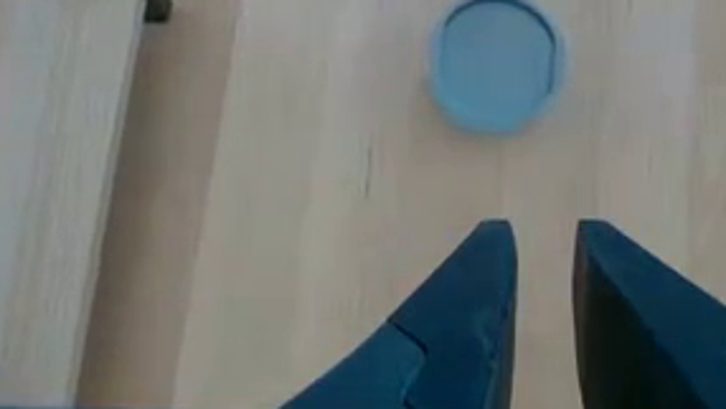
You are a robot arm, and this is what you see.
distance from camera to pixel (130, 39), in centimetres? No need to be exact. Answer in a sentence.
The z-distance from the camera to pixel (130, 39) is 37 centimetres.

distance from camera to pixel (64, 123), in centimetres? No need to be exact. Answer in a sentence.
The z-distance from the camera to pixel (64, 123) is 36 centimetres.

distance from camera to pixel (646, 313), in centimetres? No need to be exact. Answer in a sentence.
The z-distance from the camera to pixel (646, 313) is 8 centimetres.

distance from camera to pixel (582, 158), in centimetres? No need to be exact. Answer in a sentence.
The z-distance from the camera to pixel (582, 158) is 41 centimetres.

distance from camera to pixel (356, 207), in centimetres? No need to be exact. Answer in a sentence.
The z-distance from the camera to pixel (356, 207) is 41 centimetres.

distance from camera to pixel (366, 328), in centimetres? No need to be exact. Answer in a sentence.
The z-distance from the camera to pixel (366, 328) is 40 centimetres.

